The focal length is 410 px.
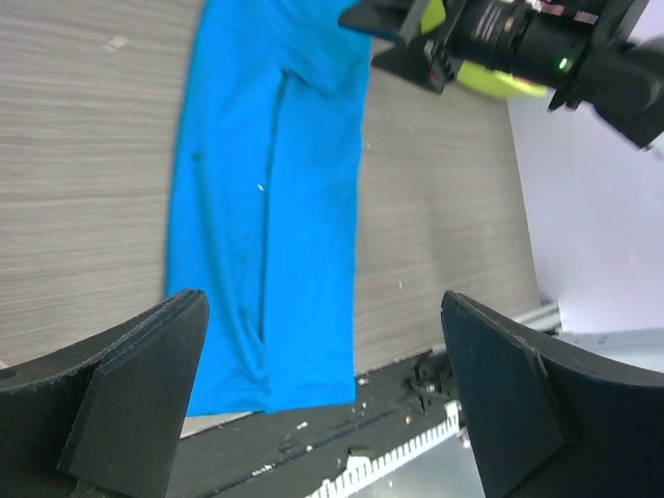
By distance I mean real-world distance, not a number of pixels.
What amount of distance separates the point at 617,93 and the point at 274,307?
0.348 meters

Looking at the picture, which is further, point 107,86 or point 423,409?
point 423,409

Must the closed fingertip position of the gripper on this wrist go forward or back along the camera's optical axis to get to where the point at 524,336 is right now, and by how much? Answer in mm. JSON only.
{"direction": "back", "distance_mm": 51}

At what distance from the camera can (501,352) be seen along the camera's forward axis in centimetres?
10.0

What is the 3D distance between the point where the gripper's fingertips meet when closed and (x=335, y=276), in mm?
335

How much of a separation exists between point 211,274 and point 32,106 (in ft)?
0.666

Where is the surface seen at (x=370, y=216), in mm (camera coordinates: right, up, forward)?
(49, 45, 529)

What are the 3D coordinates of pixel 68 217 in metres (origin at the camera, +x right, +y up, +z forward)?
(-0.222, 0.029, 0.340)

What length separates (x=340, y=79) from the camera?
0.516 meters

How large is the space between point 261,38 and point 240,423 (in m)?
0.415

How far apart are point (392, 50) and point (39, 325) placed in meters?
0.426

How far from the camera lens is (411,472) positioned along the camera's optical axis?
1.719ft

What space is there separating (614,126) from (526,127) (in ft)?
1.696

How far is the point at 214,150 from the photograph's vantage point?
1.350 feet

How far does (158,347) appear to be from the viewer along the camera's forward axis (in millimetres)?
107

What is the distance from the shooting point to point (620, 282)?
2.282ft

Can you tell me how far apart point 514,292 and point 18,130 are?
2.288 ft

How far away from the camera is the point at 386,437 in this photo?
505 millimetres

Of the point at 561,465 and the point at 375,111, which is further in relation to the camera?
the point at 375,111

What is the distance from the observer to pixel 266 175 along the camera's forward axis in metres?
0.444

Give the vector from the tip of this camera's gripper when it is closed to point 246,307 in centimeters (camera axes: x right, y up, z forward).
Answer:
(-8.5, -3.9, 26.6)

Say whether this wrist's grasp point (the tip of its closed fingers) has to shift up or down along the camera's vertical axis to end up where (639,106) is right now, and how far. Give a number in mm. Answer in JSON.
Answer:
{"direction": "up", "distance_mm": 120}

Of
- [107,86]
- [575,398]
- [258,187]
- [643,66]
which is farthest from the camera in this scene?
[258,187]

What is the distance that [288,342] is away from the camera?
439mm

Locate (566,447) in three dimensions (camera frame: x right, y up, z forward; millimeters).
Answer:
(42, -35, 73)

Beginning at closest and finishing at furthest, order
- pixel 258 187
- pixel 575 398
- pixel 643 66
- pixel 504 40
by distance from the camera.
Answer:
pixel 575 398
pixel 643 66
pixel 504 40
pixel 258 187

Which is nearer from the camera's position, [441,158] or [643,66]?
[643,66]
